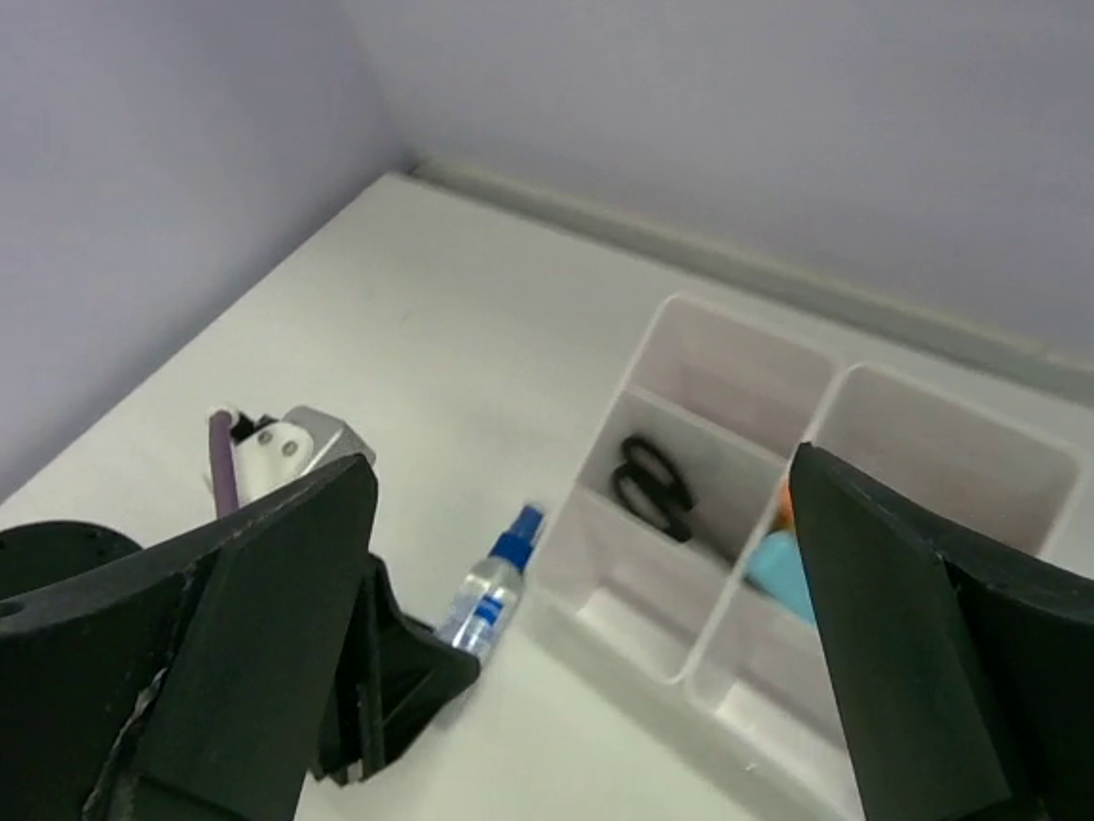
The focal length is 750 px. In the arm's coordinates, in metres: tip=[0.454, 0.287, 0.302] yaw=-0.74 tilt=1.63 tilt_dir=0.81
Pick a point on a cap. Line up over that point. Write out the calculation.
Cap: pixel (504, 550)
Going straight down, the gripper lands at: (737, 806)
Gap right in the picture ≈ -0.118 m
Gap up in the picture ≈ 0.139 m
Picture right, in the arm's axes = (cos(yaw), sin(yaw)) = (cos(-0.74), sin(-0.74)) = (0.738, -0.674)
Picture up, in the arm's axes = (-sin(yaw), cos(yaw)) = (0.674, 0.738)
Move = gap right × picture right + gap up × picture up = -0.118 × (0.738, -0.674) + 0.139 × (0.674, 0.738) = (0.007, 0.182) m
Target = tip + move = (0.454, 0.287) + (0.007, 0.182) = (0.461, 0.469) m
Distance to move = √(0.007² + 0.182²) = 0.182 m
Lined up to begin with (within 0.02 m)? 0.182 ≥ 0.02, so no
